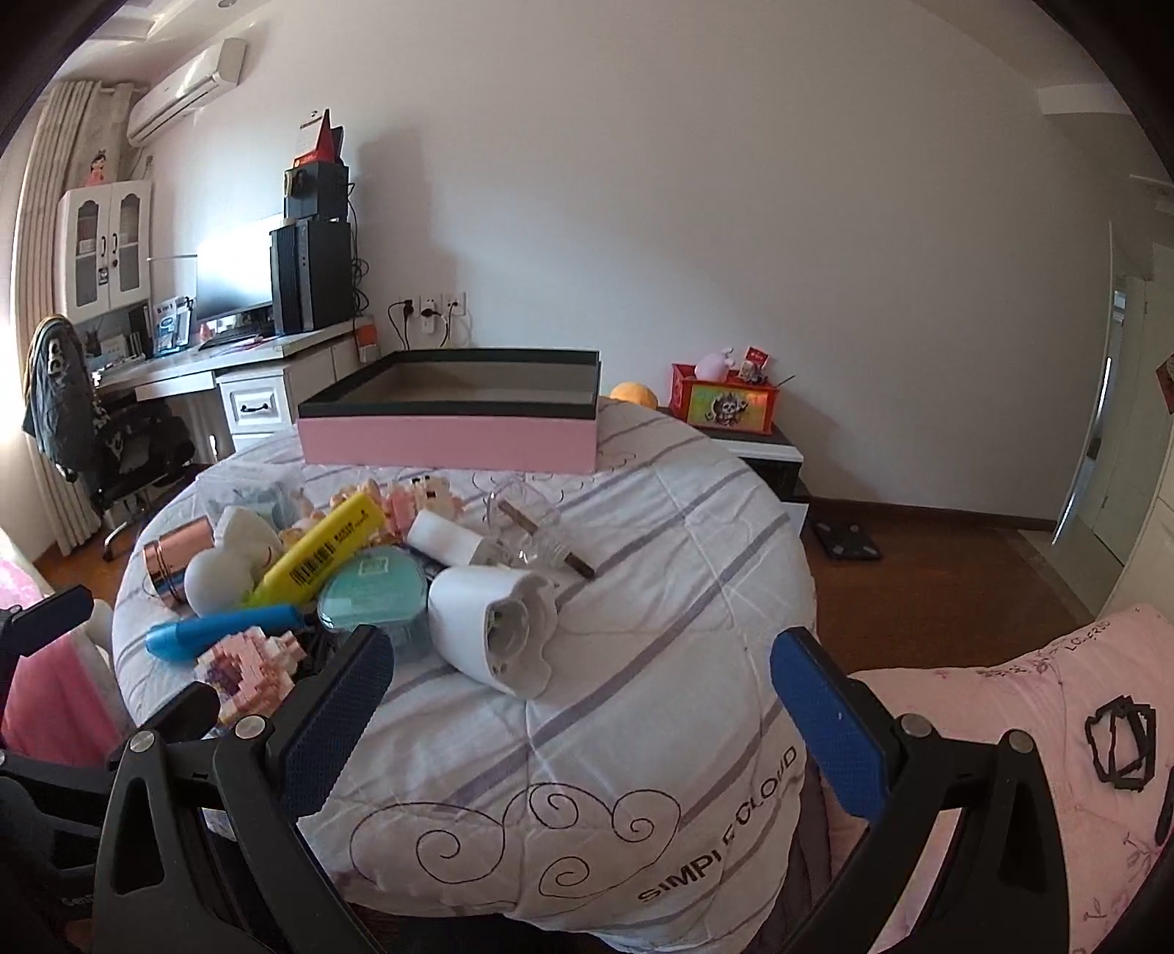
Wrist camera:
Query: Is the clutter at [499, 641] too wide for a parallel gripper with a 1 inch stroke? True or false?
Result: true
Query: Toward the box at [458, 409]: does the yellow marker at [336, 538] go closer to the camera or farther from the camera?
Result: farther
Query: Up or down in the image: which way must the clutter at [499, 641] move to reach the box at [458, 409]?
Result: up
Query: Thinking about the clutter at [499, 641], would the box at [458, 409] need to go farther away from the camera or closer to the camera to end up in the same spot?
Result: closer
